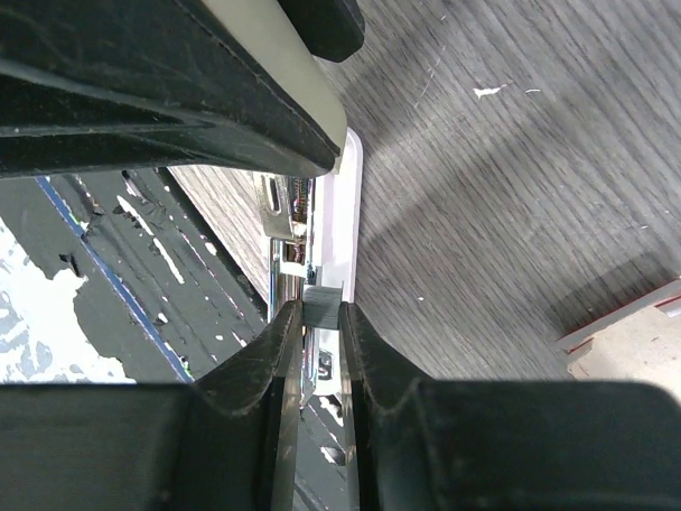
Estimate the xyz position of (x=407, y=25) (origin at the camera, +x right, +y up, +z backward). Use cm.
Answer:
(2.1, 7.1, -13.6)

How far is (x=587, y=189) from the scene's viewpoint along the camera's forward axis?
0.131m

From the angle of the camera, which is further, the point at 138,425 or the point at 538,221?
the point at 538,221

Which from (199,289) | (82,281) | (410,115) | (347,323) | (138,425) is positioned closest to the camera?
(138,425)

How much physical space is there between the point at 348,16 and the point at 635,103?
0.277ft

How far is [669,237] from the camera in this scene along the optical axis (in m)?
0.127

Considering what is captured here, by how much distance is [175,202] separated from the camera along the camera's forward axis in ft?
0.617

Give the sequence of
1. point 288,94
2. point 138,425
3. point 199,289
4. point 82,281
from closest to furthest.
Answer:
point 138,425
point 288,94
point 199,289
point 82,281

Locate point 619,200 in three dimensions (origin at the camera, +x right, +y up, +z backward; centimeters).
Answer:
(8.1, 1.6, -12.9)

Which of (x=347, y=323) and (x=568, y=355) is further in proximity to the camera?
(x=568, y=355)

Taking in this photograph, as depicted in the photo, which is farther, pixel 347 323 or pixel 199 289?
pixel 199 289

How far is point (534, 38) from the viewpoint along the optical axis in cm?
12.6

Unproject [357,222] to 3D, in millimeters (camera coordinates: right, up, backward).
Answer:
(6, 12, -156)

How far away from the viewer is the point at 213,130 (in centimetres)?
7.5

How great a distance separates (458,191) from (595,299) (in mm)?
54

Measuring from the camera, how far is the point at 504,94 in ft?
0.434

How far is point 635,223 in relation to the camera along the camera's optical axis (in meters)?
0.129

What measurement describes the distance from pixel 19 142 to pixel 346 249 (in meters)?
0.100

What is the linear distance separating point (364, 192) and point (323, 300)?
0.042 m

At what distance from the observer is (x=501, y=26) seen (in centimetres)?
12.8

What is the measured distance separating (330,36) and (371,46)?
0.159 feet

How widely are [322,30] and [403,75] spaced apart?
0.167 ft

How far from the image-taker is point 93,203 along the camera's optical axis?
0.205 m
